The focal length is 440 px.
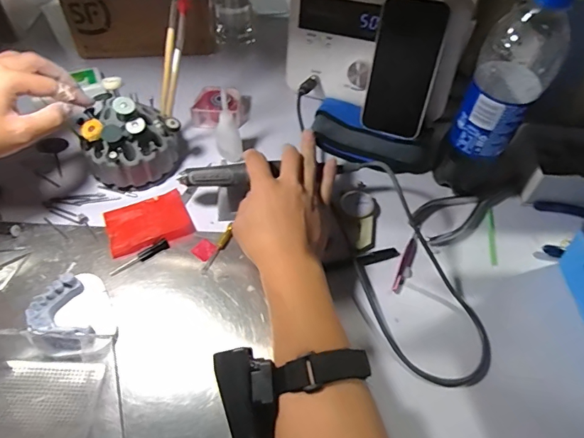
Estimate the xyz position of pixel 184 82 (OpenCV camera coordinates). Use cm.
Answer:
(-14.7, -18.6, 59.7)

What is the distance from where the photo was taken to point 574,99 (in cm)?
56.9

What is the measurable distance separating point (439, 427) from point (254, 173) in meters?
0.280

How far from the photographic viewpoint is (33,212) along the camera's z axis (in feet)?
1.625

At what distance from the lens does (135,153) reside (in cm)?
47.7

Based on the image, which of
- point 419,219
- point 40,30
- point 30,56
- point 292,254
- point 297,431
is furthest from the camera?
point 40,30

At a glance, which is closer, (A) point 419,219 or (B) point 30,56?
(B) point 30,56

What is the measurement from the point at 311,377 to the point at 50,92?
1.155 feet

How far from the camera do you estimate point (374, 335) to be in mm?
413

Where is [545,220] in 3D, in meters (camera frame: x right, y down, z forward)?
(0.293, 0.001, 0.505)

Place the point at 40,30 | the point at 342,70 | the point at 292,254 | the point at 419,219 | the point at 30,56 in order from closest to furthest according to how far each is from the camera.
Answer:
the point at 292,254 < the point at 30,56 < the point at 419,219 < the point at 342,70 < the point at 40,30

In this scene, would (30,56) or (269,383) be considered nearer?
(269,383)

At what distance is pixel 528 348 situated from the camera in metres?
0.405

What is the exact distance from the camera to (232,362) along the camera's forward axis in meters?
0.337

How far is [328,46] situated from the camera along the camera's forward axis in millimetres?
552

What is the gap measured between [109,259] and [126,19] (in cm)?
36.9

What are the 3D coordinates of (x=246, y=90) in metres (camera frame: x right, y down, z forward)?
(-0.064, -0.182, 0.620)

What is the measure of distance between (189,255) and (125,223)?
0.086 metres

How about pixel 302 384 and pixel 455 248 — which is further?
pixel 455 248

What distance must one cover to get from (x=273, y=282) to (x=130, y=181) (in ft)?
0.758

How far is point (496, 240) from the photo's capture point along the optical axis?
48.3cm

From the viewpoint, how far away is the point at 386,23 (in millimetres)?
489

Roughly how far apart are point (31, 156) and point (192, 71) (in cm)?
23.9
